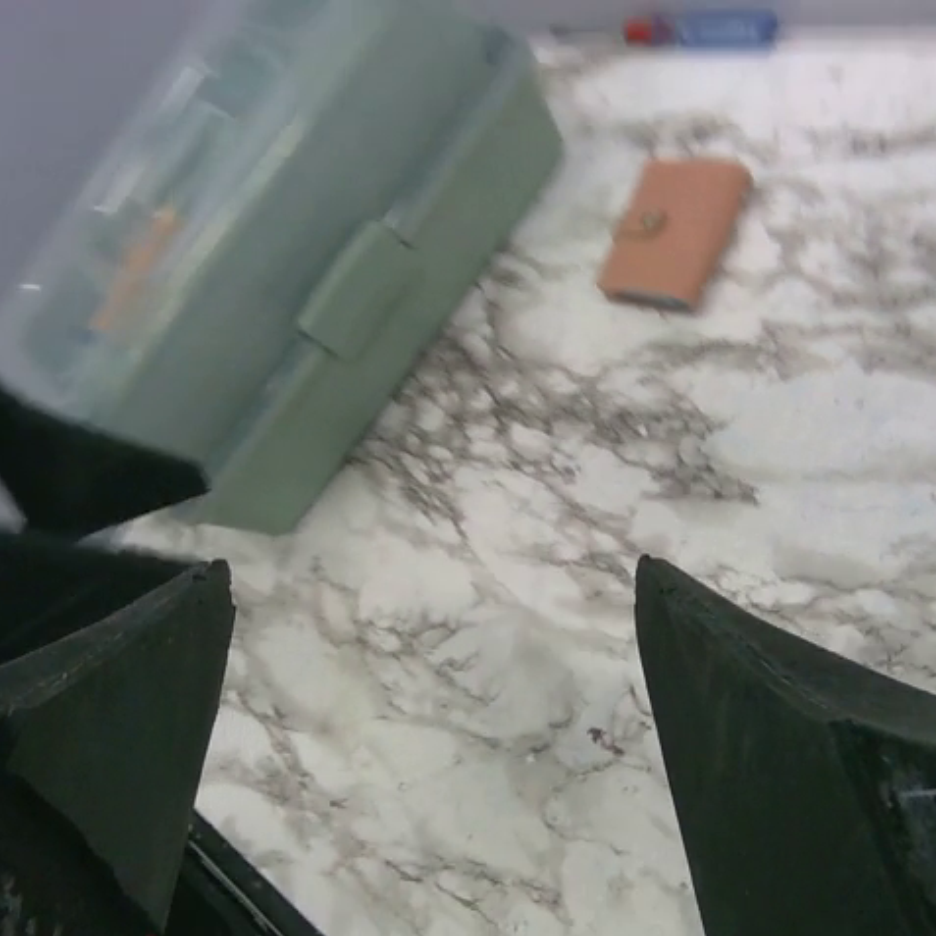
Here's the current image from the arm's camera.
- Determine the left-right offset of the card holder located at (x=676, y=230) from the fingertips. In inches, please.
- Right: 6.1 inches.
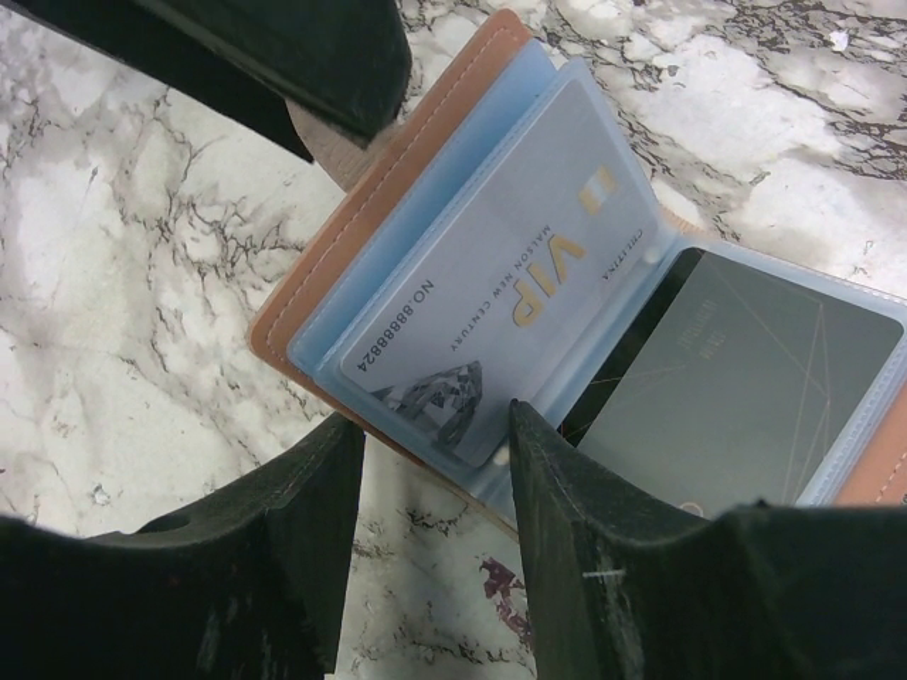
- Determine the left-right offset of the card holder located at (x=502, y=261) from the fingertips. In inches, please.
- Right: 0.6 inches.
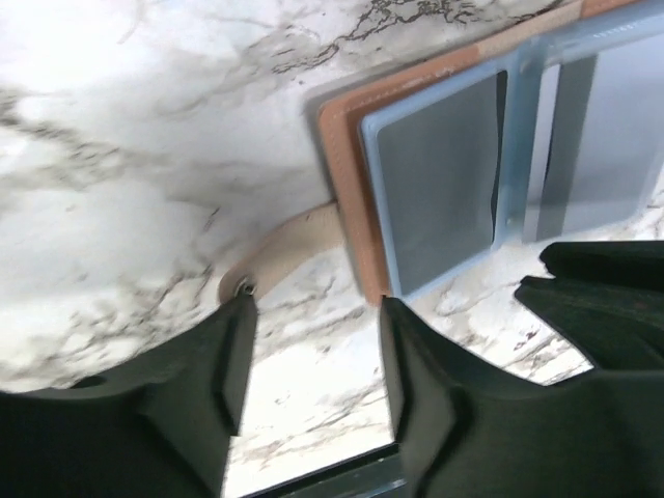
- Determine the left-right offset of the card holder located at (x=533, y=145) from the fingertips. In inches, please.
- Right: 3.3 inches.
